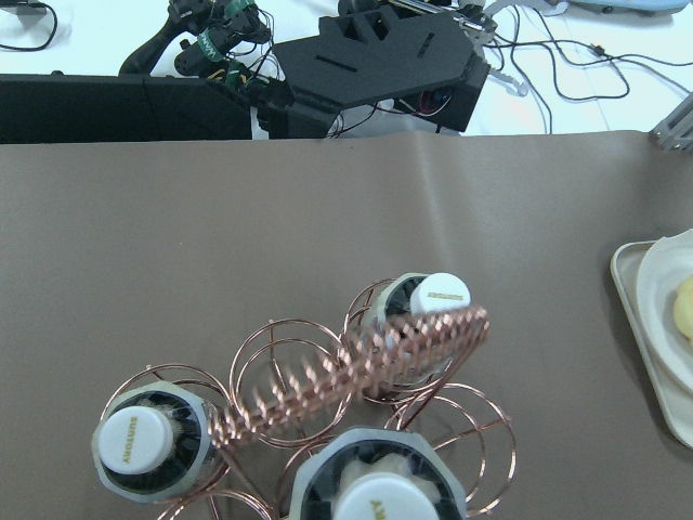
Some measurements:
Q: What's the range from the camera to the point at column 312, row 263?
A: ~51.4 cm
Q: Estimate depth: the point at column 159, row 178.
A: ~53.3 cm
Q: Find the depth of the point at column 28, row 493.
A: ~40.1 cm
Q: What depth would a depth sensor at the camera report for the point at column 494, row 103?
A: ~106.9 cm
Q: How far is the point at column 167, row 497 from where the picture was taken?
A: ~26.3 cm
